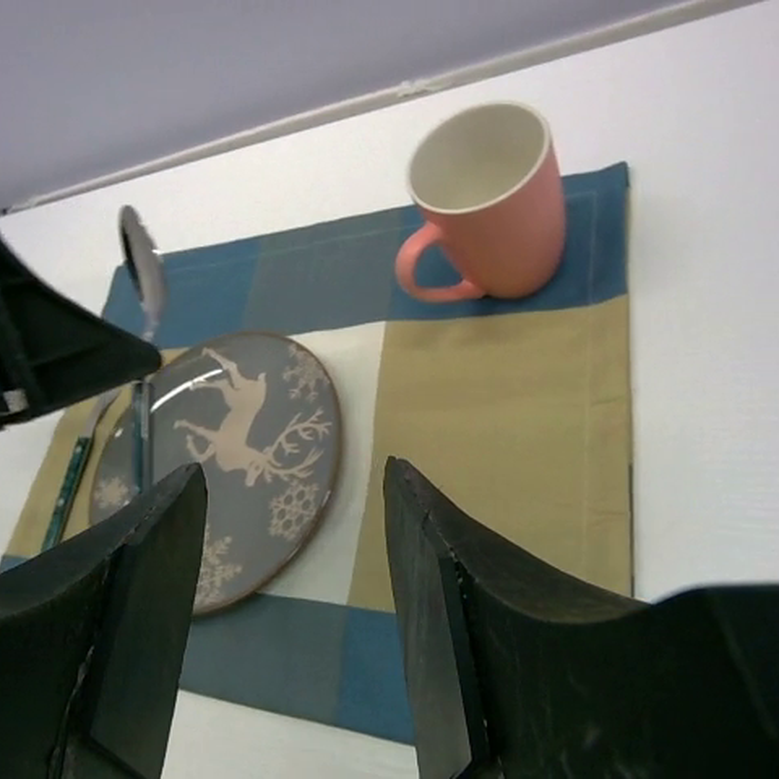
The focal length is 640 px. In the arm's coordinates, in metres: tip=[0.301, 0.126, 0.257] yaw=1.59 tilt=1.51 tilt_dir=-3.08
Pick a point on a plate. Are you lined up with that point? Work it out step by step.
Plate: at (224, 471)
Spot straight below the gripper: (526, 670)
Offset right in the picture ≈ -0.181 m
Offset up in the picture ≈ 0.151 m
Picture right, in the arm's axes = (cos(yaw), sin(yaw)) = (cos(1.59), sin(1.59)) = (-0.019, 1.000)
Picture up, in the arm's axes = (-sin(yaw), cos(yaw)) = (-1.000, -0.019)
Move = offset right × picture right + offset up × picture up = -0.181 × (-0.019, 1.000) + 0.151 × (-1.000, -0.019) = (-0.148, -0.184) m
Goal = tip + move = (0.301, 0.126) + (-0.148, -0.184) = (0.153, -0.058) m
Length of the move = √((-0.148)² + (-0.184)²) = 0.236 m
Lined up (within 0.02 m)? 0.236 ≥ 0.02, so no
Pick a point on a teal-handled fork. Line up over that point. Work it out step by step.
Teal-handled fork: at (67, 487)
Spot straight below the gripper: (526, 670)
Offset right in the picture ≈ -0.340 m
Offset up in the picture ≈ 0.175 m
Picture right, in the arm's axes = (cos(yaw), sin(yaw)) = (cos(1.59), sin(1.59)) = (-0.019, 1.000)
Picture up, in the arm's axes = (-sin(yaw), cos(yaw)) = (-1.000, -0.019)
Move = offset right × picture right + offset up × picture up = -0.340 × (-0.019, 1.000) + 0.175 × (-1.000, -0.019) = (-0.169, -0.343) m
Goal = tip + move = (0.301, 0.126) + (-0.169, -0.343) = (0.132, -0.217) m
Length of the move = √((-0.169)² + (-0.343)²) = 0.382 m
Lined up to begin with (within 0.02 m)? 0.382 ≥ 0.02, so no
